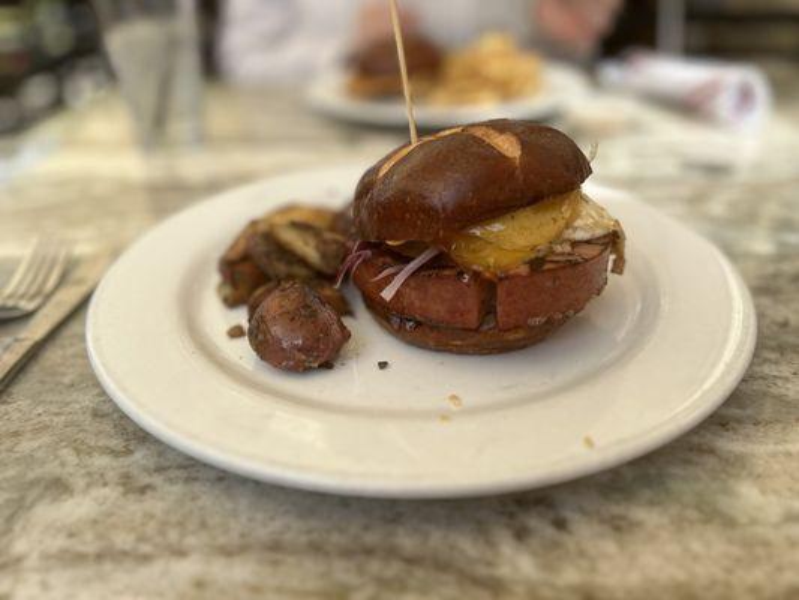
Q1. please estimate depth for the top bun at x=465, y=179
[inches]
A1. I'd estimate 18.5 inches.

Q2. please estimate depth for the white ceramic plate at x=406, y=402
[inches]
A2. I'd estimate 18.5 inches.

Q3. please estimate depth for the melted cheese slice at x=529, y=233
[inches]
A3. I'd estimate 19.0 inches.

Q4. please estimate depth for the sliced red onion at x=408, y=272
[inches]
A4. I'd estimate 19.3 inches.

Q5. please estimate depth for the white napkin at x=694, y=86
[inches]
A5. I'd estimate 37.5 inches.

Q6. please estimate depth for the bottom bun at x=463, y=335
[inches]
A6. I'd estimate 19.3 inches.

